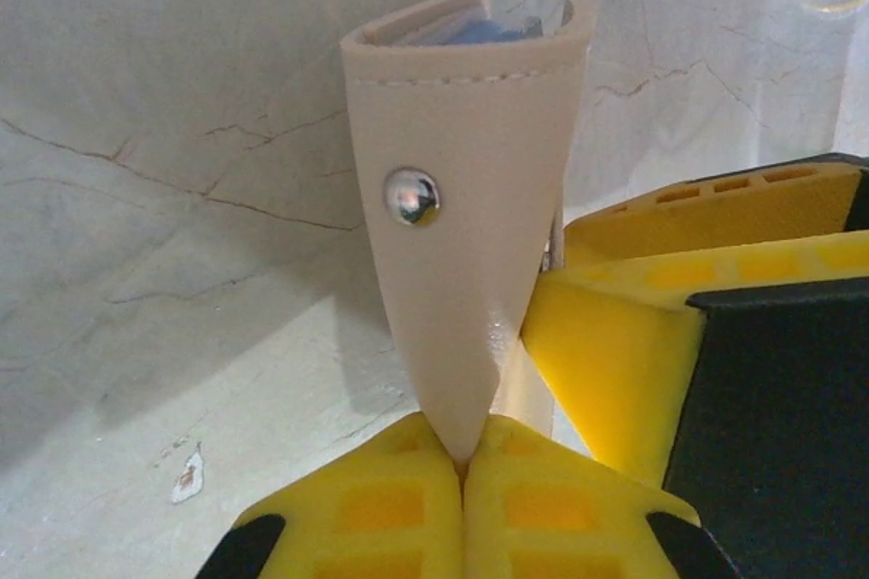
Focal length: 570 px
the card holder near column 466, row 220 depth:
2.9 in
Up or down in image to aim the fingers at the card holder near column 466, row 220:
Up
